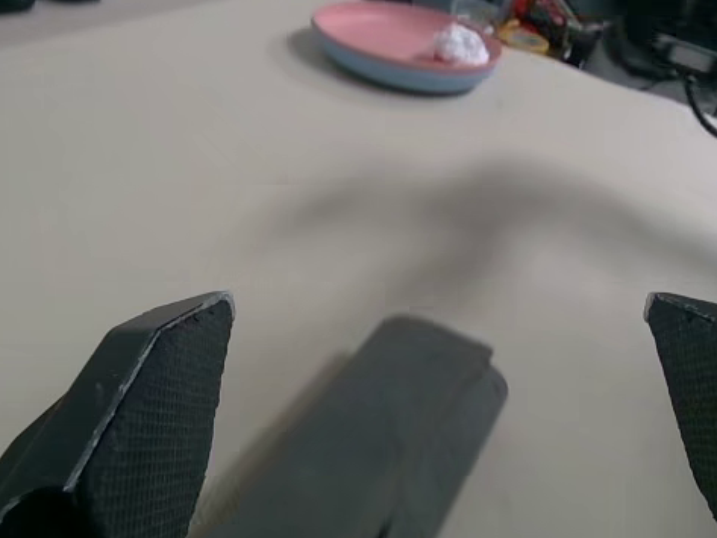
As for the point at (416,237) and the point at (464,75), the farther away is the point at (464,75).
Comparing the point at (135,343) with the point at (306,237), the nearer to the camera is the point at (135,343).
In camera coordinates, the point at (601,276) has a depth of 356 mm.
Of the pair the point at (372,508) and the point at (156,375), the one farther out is the point at (372,508).
